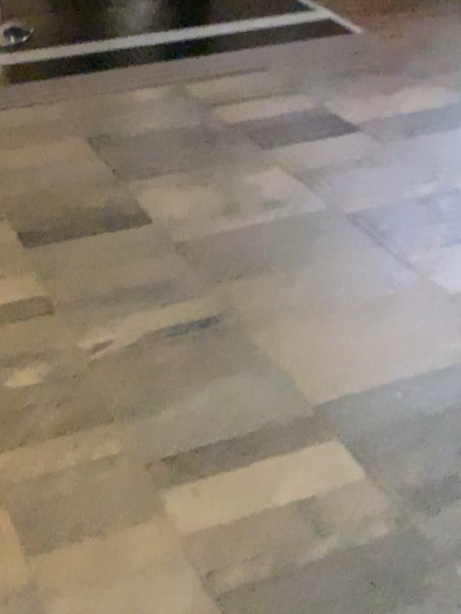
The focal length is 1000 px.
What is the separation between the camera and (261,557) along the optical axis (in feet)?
6.85

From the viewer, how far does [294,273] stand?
3.07 m

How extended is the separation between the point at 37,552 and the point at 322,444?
0.69m

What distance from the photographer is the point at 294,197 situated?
11.6 feet

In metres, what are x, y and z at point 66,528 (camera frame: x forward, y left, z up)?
(2.16, 0.34, -0.46)

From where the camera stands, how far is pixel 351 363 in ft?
8.75

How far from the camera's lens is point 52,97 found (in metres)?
4.44

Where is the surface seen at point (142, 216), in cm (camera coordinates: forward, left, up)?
(340, 30, 31)

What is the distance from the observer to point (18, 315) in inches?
113

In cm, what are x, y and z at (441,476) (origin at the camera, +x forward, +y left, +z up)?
(229, -46, -37)

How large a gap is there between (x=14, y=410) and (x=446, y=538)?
1.06 m

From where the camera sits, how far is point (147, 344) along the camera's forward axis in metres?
2.75

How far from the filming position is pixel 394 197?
351 cm

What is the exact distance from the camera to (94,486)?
2.27 m
